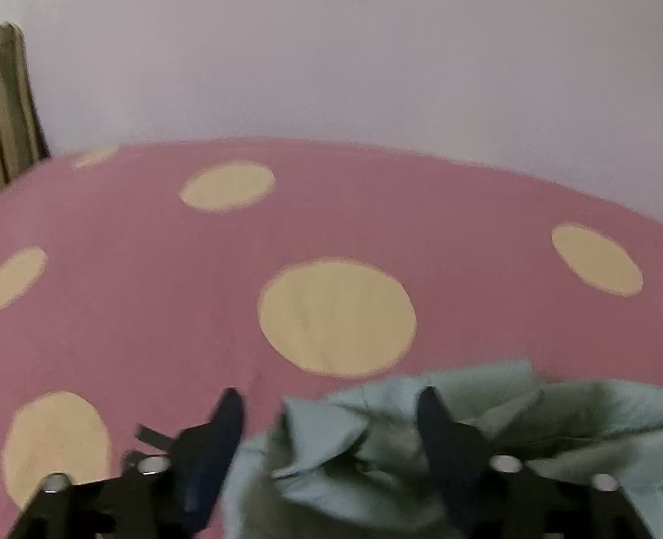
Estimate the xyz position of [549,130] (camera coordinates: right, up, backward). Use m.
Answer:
(0.273, 0.184, -0.367)

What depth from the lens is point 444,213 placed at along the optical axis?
1.086ft

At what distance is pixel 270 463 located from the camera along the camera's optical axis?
149 mm

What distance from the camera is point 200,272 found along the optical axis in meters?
0.281

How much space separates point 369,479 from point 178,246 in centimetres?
26.0

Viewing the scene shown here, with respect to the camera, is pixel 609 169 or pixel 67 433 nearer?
pixel 67 433

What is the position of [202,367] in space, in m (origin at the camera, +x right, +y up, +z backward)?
(-0.084, -0.062, -0.214)

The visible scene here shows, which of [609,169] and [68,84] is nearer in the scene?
[609,169]

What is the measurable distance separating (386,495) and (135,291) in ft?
0.813

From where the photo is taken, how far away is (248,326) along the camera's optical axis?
0.238 m

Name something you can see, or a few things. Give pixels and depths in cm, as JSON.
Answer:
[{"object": "pale green quilted garment", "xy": [586, 458], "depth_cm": 12.8}, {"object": "pink sheet", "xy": [159, 304], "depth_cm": 25.6}, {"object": "plain pale wall", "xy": [360, 50], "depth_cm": 39.2}]

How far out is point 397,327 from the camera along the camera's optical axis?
0.233 m

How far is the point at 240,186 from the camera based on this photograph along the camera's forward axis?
15.08 inches

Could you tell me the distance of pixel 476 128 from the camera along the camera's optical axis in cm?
40.3

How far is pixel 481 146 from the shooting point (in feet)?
1.355

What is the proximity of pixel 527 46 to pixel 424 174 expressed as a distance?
0.721 feet

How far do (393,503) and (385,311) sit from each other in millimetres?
133
